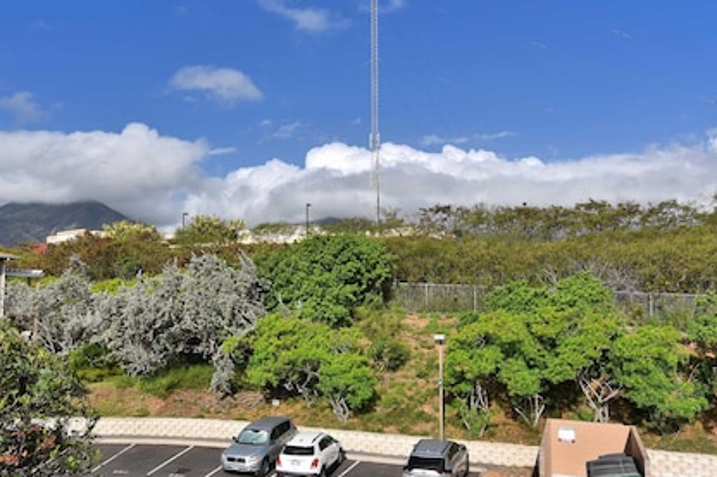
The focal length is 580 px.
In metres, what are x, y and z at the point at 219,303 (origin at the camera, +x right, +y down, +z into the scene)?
(-6.61, 3.14, 27.25)

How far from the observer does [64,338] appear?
27.8 meters

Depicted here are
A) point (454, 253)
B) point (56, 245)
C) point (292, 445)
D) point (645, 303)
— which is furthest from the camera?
point (56, 245)

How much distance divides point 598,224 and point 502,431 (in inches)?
1247

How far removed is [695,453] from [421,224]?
1570 inches

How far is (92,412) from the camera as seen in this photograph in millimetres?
8049

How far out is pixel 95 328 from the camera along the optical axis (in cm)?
2711

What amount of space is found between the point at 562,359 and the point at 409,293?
19.3m

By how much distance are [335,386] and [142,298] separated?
10.7m

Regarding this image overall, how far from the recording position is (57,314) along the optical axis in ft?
93.2

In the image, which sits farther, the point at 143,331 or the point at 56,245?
the point at 56,245

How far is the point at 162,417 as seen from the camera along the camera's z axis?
76.9ft

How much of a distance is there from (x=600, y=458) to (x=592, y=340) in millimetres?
4738

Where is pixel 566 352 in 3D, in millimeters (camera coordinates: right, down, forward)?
(6856, 3804, 19475)

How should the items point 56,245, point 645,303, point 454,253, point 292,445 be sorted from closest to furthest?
point 292,445 < point 645,303 < point 454,253 < point 56,245

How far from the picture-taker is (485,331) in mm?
20122

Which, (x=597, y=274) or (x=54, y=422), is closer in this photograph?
(x=54, y=422)

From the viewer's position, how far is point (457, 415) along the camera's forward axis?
873 inches

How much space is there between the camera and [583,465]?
17.0 meters

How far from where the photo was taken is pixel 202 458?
64.4ft

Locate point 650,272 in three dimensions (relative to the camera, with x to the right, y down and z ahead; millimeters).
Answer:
(16735, 2051, 34208)

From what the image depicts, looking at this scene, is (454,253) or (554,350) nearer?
(554,350)

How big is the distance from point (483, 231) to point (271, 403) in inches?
1297
